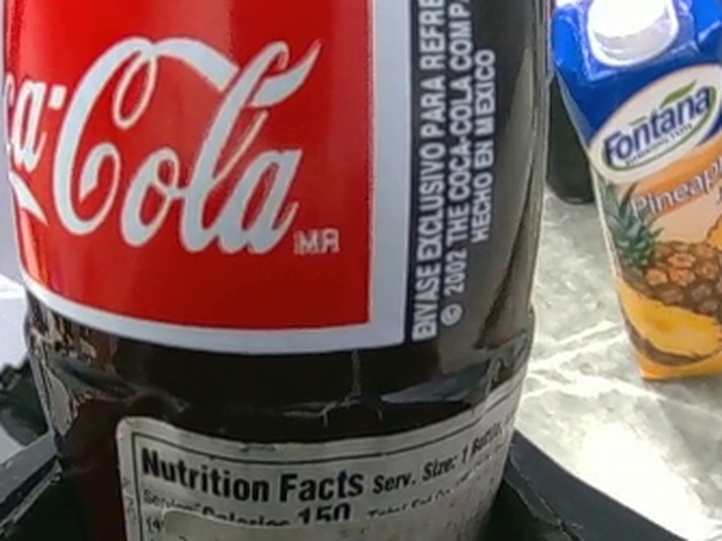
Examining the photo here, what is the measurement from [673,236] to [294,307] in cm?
35.6

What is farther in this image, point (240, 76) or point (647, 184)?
point (647, 184)

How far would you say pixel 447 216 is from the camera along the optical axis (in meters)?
0.081

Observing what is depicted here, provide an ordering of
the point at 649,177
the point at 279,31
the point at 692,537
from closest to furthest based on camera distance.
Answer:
the point at 279,31 → the point at 649,177 → the point at 692,537

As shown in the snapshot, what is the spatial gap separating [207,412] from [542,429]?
453mm

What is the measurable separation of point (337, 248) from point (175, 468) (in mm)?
29

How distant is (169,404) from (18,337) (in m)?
0.463

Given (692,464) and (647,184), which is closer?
(647,184)

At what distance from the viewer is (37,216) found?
0.083m

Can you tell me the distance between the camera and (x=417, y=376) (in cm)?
8.5

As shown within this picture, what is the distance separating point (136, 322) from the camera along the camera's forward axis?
8.0cm

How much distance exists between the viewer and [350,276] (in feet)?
0.258

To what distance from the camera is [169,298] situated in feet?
0.257

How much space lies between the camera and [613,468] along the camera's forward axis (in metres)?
0.475

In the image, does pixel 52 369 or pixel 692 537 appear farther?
pixel 692 537

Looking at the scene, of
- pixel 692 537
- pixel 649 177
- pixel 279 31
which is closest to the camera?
pixel 279 31

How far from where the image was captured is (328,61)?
7.3 centimetres

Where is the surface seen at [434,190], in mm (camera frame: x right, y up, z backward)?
(7, 7, -79)

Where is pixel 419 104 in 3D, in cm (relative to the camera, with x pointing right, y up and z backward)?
(0.5, 1.5, -7.6)

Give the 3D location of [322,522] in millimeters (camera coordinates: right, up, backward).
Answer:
(-4, -26, -87)

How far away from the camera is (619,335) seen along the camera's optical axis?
53.1cm

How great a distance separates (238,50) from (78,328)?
0.033 metres

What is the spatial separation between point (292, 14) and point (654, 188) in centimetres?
33.9
